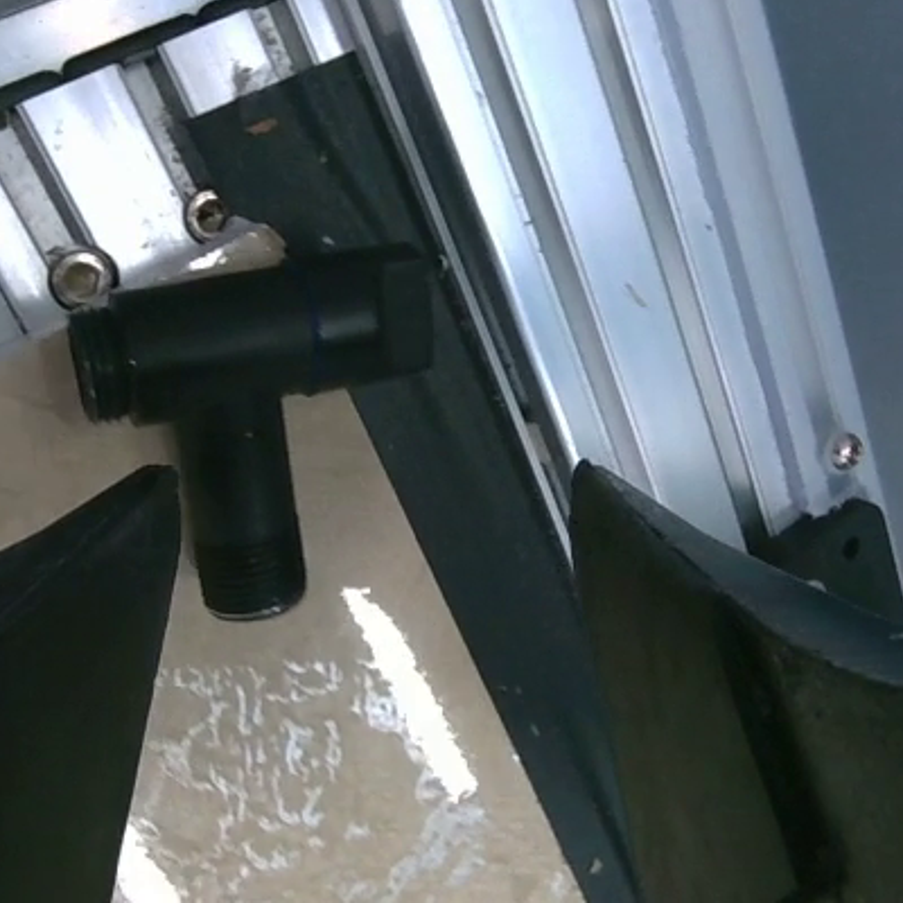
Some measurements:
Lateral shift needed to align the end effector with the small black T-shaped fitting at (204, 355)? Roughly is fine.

28 mm to the left

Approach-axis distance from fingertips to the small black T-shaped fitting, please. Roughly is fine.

15 mm

